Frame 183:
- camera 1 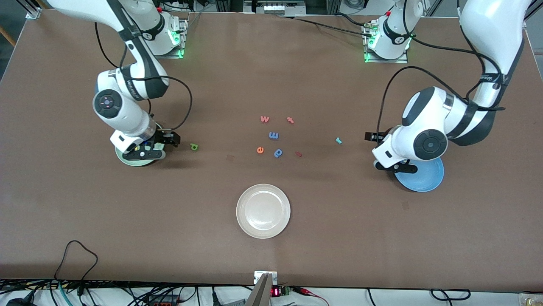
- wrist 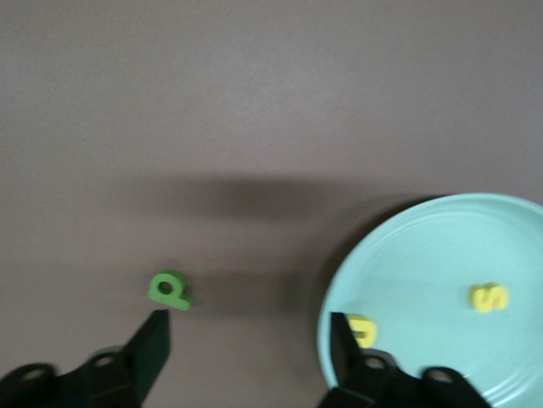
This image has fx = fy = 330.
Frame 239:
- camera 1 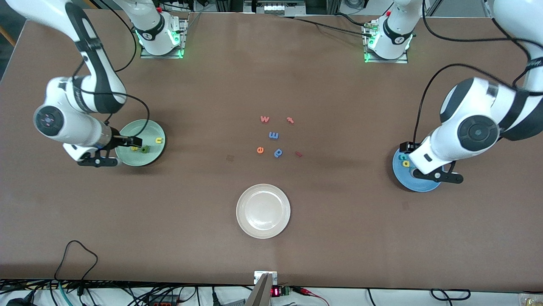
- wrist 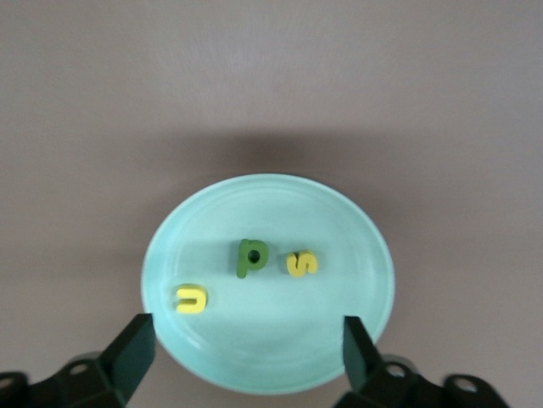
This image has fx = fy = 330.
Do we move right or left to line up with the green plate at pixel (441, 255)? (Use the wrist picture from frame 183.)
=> My answer: right.
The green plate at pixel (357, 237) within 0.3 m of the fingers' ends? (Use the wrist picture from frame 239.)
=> yes
